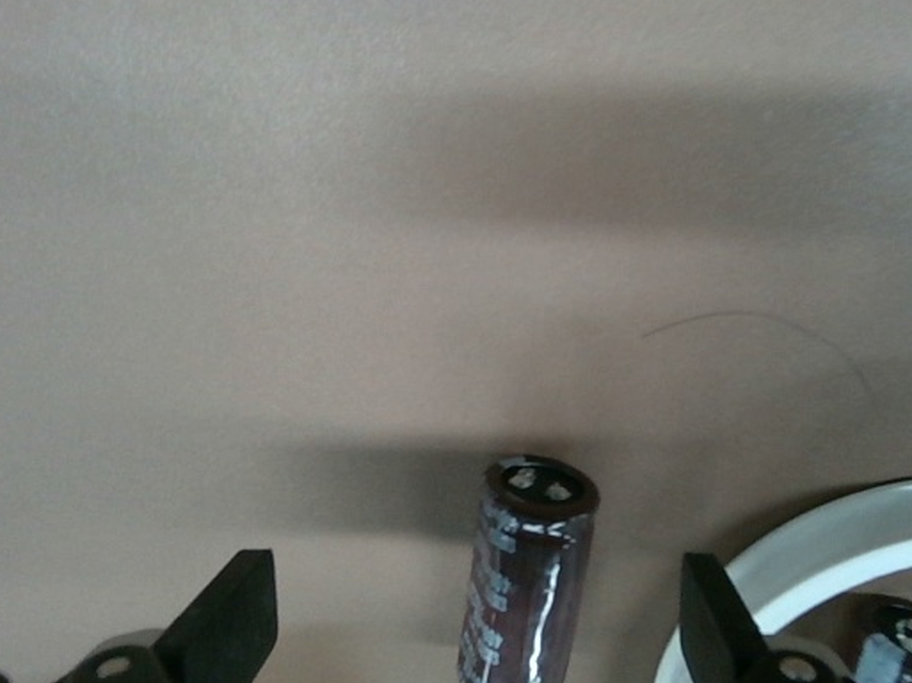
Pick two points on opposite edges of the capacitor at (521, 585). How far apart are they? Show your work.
Actual size: about 2.9 cm
Edge pixels: (469, 577), (580, 595)
Size in the image = sqrt((580 - 469)^2 + (595 - 577)^2) = 112 px
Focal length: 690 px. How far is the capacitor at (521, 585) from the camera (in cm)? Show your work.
Distance = focal length * actual size / size in the image = 690 * 2.9 / 112 = 17.9 cm
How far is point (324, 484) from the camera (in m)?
0.19
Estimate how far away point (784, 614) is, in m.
0.17
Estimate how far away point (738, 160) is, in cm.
16.4
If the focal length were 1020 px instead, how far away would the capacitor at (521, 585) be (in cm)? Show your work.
Distance = focal length * actual size / size in the image = 1020 * 2.9 / 112 = 26.4 cm
